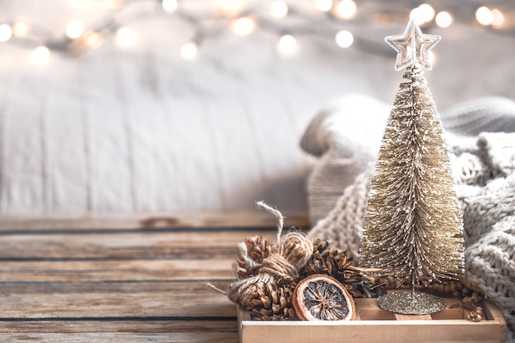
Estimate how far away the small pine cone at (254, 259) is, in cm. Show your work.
Opposite edges: (254, 235), (254, 275)
Actual size: about 4.1 cm
Apparent size = 275 - 235 = 40 px
Focal length: about 1110 px
Depth = focal length * actual size / apparent size = 1110 * 4.1 / 40 = 113.8 cm
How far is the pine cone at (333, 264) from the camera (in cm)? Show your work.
Opposite edges: (301, 270), (367, 293)
Actual size: about 7.0 cm
Apparent size = sqrt((367 - 301)^2 + (293 - 270)^2) = 70 px
Depth = focal length * actual size / apparent size = 1110 * 7.0 / 70 = 111.0 cm
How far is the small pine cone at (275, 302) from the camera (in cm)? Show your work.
Opposite edges: (248, 303), (292, 303)
Actual size: about 4.2 cm
Apparent size = 292 - 248 = 44 px
Depth = focal length * actual size / apparent size = 1110 * 4.2 / 44 = 106.0 cm
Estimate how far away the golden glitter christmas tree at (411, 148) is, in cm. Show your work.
Opposite edges: (413, 18), (413, 314)
Actual size: about 28.8 cm
Apparent size = 314 - 18 = 296 px
Depth = focal length * actual size / apparent size = 1110 * 28.8 / 296 = 108.0 cm
